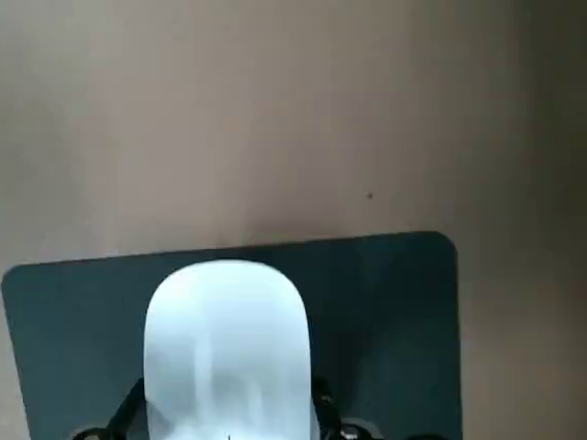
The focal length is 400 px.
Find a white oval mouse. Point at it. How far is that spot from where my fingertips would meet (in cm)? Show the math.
Where the fingertips would meet: pixel (234, 391), depth ~ 15.6 cm
White oval mouse: pixel (228, 345), depth ~ 14.4 cm
Forward = object depth - fingertip depth = 14.4 - 15.6 = -1.2 cm
Right of the fingertips ~ -0.1 cm
Down from the fingertips ~ -2.1 cm
Straight-line distance = sqrt(forward**2 + right**2 + down**2) = sqrt((-1.2)**2 + (-0.1)**2 + (-2.1)**2) = 2.4 cm
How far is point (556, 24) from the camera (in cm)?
15.5
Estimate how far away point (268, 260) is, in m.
0.178
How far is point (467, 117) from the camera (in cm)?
16.3
